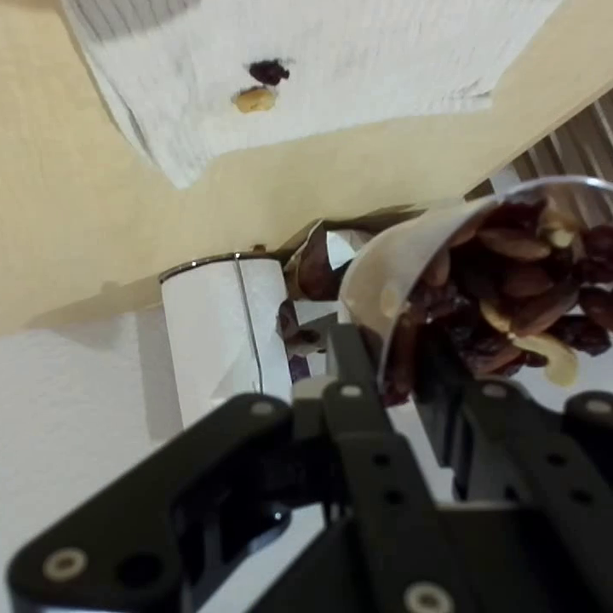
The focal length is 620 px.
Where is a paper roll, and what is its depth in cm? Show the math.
Position in the image: (223, 296)
Edges: (170, 349), (277, 331)
Apparent size = √((277 − 170)² + (349 − 331)²) = 109 px
Physical size ≈ 13.8 cm
Distance from the camera = focal length × physical size ÷ apparent size = 620 × 13.8 ÷ 109 = 78.5 cm
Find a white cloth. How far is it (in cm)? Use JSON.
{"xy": [386, 58], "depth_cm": 31.6}
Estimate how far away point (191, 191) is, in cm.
50.0
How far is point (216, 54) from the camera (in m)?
0.281
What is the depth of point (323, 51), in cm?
29.8
